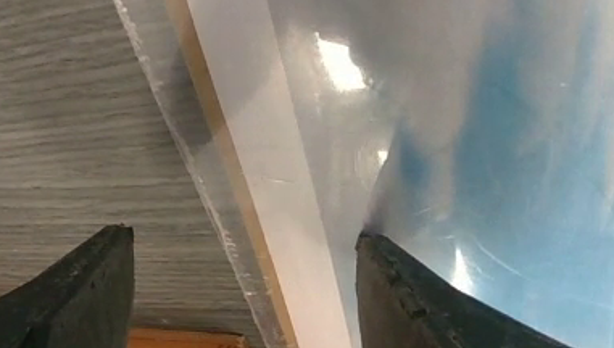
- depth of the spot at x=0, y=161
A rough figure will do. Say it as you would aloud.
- seventeen centimetres
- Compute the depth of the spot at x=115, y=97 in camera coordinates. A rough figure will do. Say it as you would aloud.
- fourteen centimetres
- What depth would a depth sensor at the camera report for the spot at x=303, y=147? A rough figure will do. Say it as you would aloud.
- fourteen centimetres
